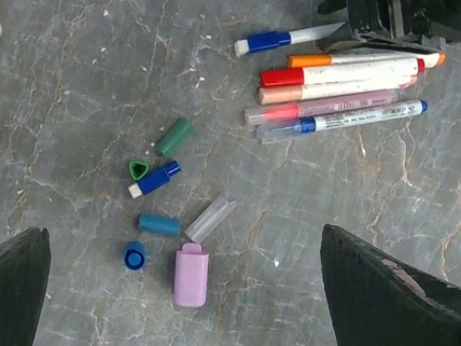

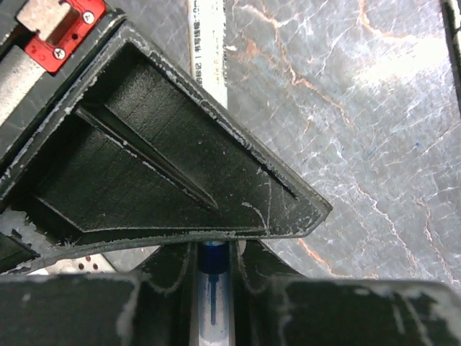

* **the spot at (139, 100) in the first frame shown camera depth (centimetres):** 34
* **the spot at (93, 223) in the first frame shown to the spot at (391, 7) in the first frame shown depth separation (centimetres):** 10
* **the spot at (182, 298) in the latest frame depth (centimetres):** 4
